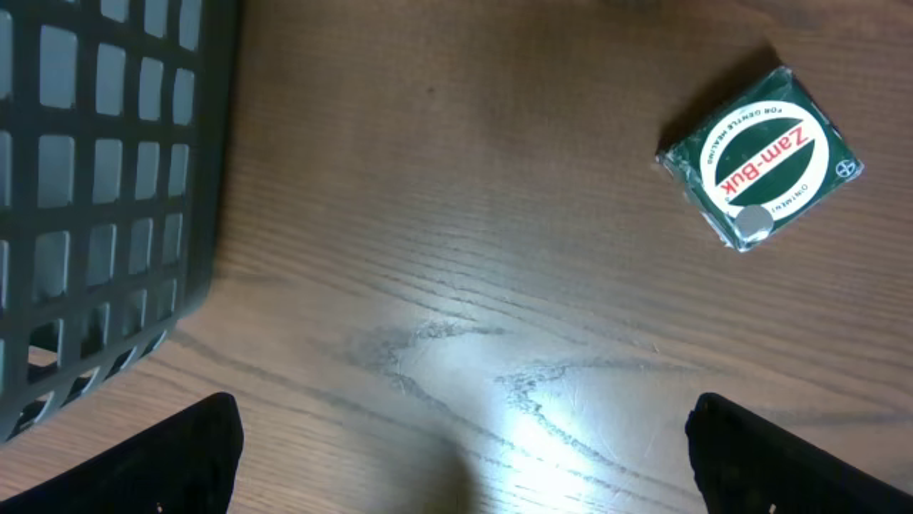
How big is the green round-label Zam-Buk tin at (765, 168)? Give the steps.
True size ≈ 6.1 cm
Edge pixels: (723, 110), (799, 215)
Size in pixels = sqrt((799 - 723)^2 + (215 - 110)^2) = 130 px
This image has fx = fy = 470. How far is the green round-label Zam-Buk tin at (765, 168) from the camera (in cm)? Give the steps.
Distance from the camera = focal length * true size / size in pixels = 470 * 6.1 / 130 = 22.1 cm
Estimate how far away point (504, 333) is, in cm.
27.6
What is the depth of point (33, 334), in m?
0.17
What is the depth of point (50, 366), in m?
0.18
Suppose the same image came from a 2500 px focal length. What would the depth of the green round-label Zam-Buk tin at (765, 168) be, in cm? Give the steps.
Distance from the camera = focal length * true size / size in pixels = 2500 * 6.1 / 130 = 117.3 cm
